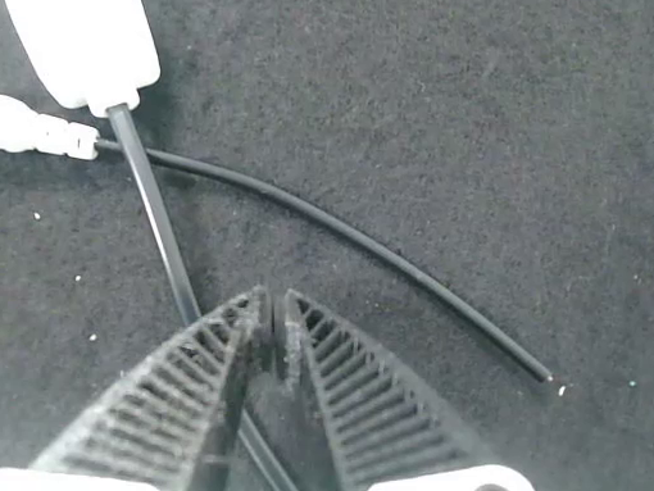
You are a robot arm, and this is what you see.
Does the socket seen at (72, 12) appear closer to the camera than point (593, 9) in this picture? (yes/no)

yes

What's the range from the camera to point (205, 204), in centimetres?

15.1 cm

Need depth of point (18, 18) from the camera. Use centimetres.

13.0 cm

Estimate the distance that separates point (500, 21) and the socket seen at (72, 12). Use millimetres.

117 mm

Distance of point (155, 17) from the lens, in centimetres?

15.7 cm

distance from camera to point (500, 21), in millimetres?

171 mm

